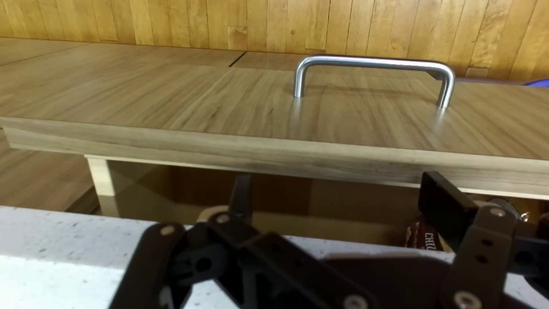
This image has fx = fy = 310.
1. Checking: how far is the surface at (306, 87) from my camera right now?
about 24.6 cm
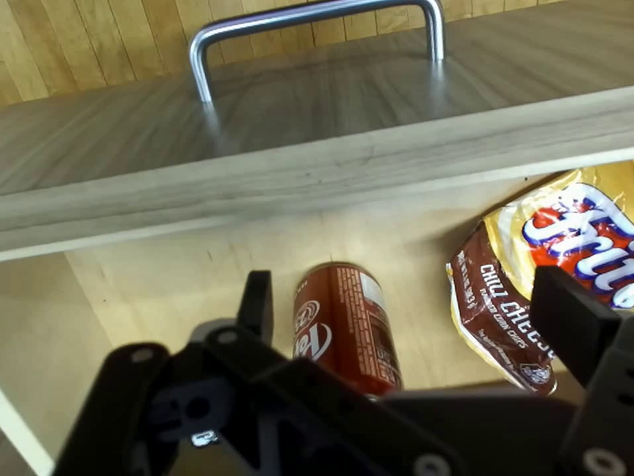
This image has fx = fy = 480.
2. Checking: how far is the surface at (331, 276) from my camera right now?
about 28.8 cm
